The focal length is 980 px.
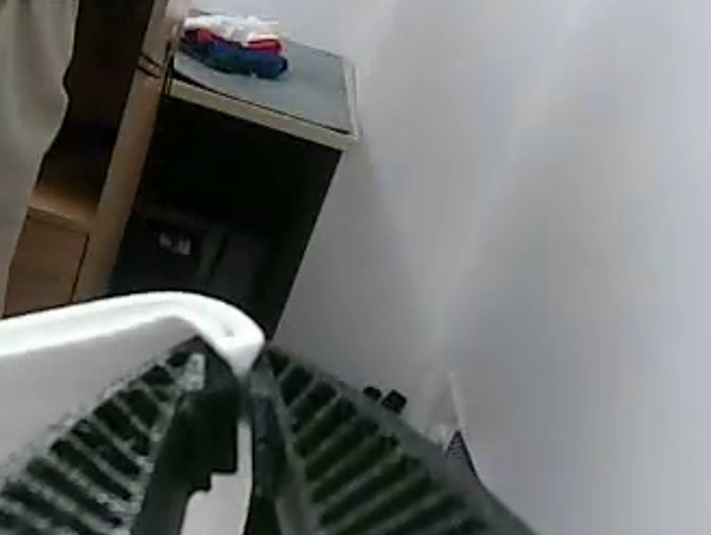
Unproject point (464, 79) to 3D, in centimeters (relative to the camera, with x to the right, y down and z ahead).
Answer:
(15.1, -26.0, 136.3)

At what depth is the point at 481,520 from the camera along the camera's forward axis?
102mm

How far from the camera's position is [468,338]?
54.59 inches

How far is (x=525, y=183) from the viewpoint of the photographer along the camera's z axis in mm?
1311

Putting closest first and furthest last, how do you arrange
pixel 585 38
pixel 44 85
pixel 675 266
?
pixel 44 85, pixel 675 266, pixel 585 38

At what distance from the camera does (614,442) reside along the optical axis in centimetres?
96.0

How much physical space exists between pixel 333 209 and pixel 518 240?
0.292m

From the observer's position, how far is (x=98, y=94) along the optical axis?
1039mm

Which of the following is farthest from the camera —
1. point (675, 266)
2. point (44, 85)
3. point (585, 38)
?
point (585, 38)

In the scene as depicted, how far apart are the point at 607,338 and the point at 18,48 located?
634 millimetres

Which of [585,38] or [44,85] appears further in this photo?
[585,38]

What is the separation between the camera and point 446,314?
148.0 centimetres

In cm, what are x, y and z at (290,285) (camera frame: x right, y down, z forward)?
(-9.0, 2.6, 137.0)

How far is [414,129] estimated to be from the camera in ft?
4.582

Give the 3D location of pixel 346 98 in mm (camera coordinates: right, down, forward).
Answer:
(-11, -223, 1297)

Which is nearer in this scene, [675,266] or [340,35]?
[675,266]

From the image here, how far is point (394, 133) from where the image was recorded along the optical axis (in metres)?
1.404

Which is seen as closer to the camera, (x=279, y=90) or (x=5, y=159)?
(x=5, y=159)

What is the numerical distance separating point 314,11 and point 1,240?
0.727 meters

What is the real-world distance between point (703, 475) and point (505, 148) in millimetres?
656

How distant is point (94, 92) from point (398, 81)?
1.616 ft

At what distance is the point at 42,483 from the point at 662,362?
0.865m

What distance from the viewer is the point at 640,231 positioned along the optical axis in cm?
100.2
